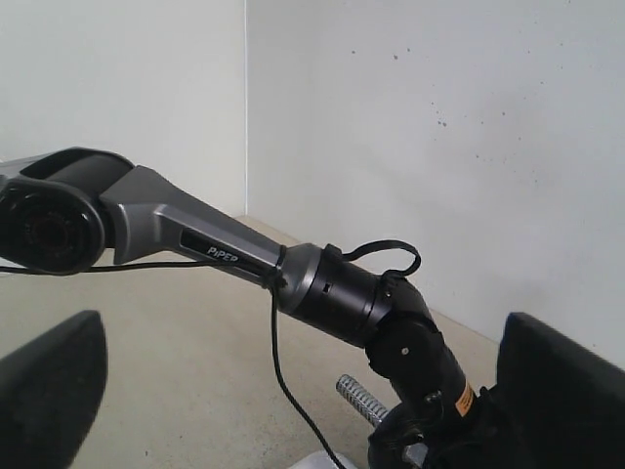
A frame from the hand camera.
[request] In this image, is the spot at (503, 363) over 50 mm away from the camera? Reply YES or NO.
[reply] YES.
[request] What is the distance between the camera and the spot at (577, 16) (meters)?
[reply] 0.572 m.
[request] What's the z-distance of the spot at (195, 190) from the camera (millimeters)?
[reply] 1080 mm.
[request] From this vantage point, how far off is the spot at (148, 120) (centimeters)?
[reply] 94.7 cm.
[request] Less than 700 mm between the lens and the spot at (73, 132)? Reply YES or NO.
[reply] NO.
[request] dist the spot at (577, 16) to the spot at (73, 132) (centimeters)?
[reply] 79.5 cm.
